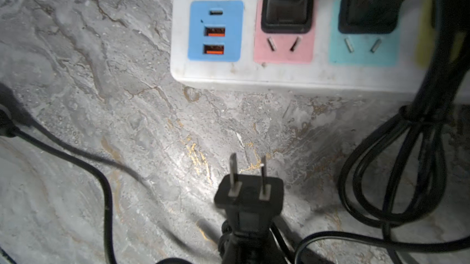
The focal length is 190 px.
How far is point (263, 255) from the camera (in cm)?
8.0
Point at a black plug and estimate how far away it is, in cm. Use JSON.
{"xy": [370, 7], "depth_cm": 8.4}
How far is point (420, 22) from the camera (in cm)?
9.5
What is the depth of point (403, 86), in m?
0.098
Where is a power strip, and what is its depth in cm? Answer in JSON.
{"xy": [323, 62], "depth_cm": 10.4}
